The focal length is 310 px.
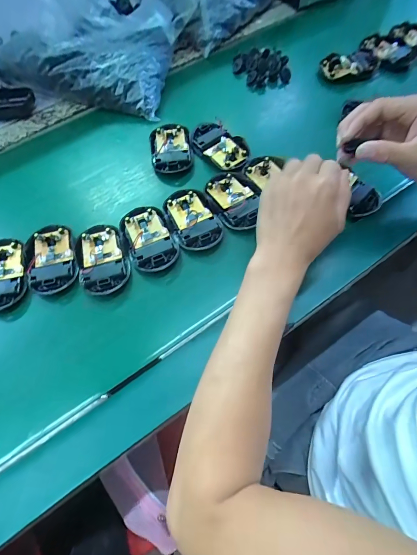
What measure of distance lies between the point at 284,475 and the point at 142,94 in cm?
58.3

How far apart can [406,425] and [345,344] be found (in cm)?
17.6

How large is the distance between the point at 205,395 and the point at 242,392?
0.102 feet

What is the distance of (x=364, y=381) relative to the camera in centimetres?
43.2

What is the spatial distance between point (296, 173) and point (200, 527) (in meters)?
0.301

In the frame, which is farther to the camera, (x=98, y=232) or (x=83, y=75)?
(x=83, y=75)

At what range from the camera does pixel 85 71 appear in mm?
481

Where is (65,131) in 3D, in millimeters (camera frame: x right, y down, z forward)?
(-213, -218, 470)

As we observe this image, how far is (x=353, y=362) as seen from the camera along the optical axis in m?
0.477

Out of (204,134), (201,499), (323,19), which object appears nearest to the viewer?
(201,499)

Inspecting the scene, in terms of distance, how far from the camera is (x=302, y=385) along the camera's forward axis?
464 mm

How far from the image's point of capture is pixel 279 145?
63.6 centimetres

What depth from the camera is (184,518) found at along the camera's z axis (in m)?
0.231

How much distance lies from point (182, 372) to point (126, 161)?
0.311 metres

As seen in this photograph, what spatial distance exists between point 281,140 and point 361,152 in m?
0.346

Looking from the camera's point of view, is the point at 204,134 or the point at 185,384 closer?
the point at 185,384

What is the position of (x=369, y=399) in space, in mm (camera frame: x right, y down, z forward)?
(210, 159, 410)

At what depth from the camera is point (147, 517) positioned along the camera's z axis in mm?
446

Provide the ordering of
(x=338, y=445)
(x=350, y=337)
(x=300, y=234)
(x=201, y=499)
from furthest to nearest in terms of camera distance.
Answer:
(x=350, y=337) → (x=338, y=445) → (x=300, y=234) → (x=201, y=499)

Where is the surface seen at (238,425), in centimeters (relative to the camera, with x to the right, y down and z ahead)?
(2.3, 11.6, 24.6)

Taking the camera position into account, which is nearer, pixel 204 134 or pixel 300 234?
pixel 300 234

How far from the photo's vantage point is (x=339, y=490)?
0.372 metres

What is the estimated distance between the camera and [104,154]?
1.525 feet
